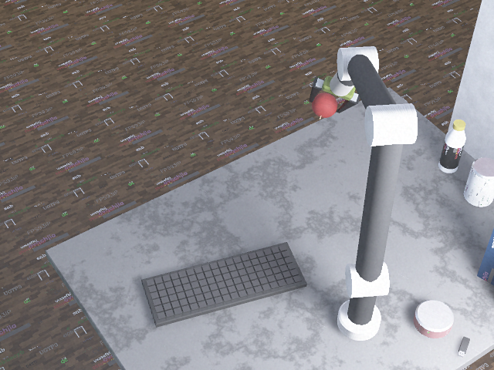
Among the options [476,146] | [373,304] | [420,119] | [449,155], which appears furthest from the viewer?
[476,146]

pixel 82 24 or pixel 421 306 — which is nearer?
pixel 421 306

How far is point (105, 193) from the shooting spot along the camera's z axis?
340.6cm

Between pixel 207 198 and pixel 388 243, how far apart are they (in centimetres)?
46.2

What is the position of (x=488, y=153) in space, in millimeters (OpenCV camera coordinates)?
(765, -102, 2767)

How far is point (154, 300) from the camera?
6.429 feet

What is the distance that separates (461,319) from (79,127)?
213.6 cm

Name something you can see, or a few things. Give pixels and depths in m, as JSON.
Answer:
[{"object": "plug", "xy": [463, 346], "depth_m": 1.902}]

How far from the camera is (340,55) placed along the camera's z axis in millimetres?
1910

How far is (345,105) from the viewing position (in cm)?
212.9

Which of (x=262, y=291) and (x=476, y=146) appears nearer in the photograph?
(x=262, y=291)

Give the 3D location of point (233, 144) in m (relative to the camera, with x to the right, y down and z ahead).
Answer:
(-0.056, -0.167, 3.604)

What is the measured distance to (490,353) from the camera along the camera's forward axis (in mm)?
2949

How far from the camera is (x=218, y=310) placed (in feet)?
6.43

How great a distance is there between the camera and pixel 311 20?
418.5 centimetres

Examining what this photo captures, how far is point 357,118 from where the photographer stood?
7.881 feet

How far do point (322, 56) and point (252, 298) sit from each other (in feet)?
7.29

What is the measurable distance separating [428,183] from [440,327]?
46.5 centimetres
